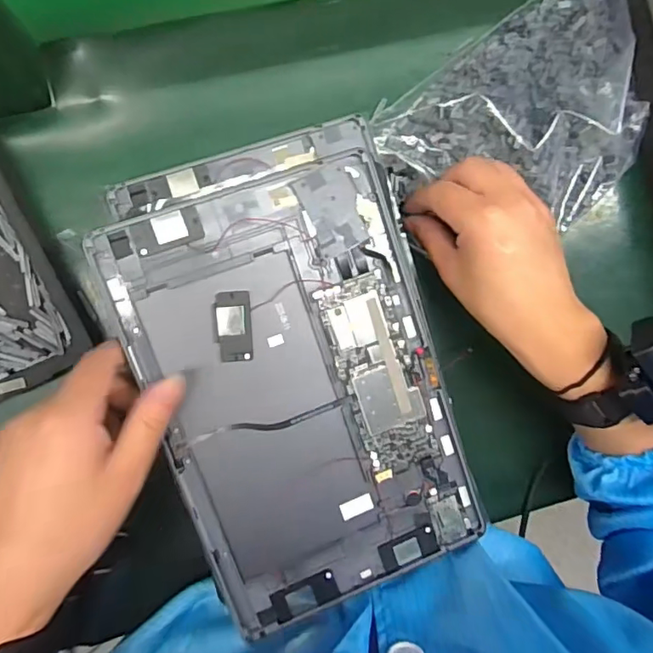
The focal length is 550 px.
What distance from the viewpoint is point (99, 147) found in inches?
13.54

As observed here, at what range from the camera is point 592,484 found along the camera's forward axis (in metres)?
0.358

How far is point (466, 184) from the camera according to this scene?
1.094 feet

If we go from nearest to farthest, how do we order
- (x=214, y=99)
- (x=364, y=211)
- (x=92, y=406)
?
(x=92, y=406), (x=364, y=211), (x=214, y=99)

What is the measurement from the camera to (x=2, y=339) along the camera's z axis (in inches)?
13.34

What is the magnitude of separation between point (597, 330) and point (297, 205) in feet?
0.634

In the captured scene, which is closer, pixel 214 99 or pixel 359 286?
pixel 359 286

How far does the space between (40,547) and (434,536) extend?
22.4 cm

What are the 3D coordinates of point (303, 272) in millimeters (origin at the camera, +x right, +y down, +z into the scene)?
(-13, -31, 319)

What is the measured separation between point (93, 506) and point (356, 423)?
0.493 feet

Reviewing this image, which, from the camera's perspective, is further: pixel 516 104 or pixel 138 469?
pixel 516 104

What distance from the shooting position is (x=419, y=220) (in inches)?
14.30

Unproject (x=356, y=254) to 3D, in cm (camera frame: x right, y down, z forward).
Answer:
(1.8, -4.2, 32.2)

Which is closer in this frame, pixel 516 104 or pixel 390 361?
pixel 390 361

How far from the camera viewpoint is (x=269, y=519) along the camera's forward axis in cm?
32.7

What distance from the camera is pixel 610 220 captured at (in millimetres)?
402

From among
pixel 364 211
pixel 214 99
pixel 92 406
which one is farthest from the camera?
pixel 214 99

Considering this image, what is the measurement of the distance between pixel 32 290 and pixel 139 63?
15.7cm

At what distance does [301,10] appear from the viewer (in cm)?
36.7

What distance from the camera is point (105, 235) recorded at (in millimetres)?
293

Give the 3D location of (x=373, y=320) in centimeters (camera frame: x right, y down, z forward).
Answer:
(2.8, -0.4, 32.8)

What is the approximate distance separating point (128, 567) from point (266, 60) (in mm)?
347

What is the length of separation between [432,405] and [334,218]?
13.1 cm
